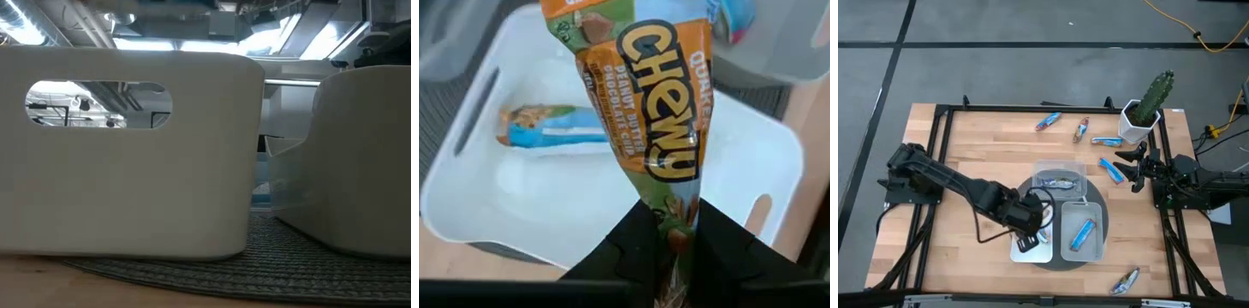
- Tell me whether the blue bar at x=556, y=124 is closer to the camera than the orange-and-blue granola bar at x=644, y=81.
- no
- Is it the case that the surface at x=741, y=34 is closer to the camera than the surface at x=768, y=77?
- no
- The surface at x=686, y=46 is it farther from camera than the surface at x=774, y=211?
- no
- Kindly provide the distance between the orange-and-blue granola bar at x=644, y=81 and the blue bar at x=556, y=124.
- Roughly 17.2 cm.
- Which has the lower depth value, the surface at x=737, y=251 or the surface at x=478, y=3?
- It's the surface at x=737, y=251.
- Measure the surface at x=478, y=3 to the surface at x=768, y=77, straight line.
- ~21.8 cm
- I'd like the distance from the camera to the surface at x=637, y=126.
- I'd estimate 7.9 cm.
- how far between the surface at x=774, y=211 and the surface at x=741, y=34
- 14.5 cm
